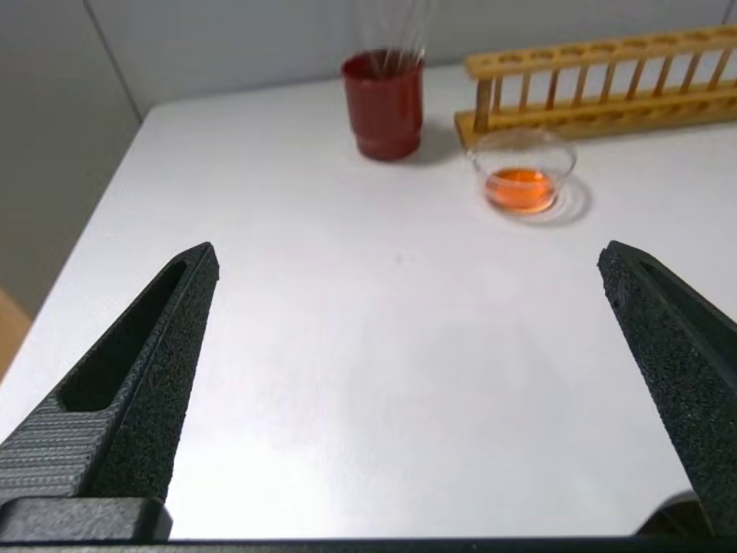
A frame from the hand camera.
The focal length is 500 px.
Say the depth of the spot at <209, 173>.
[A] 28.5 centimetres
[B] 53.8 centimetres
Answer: [B]
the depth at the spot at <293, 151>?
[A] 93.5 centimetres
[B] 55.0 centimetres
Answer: [B]
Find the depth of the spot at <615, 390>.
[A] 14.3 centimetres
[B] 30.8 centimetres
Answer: [B]
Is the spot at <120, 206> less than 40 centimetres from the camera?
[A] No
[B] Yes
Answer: [A]
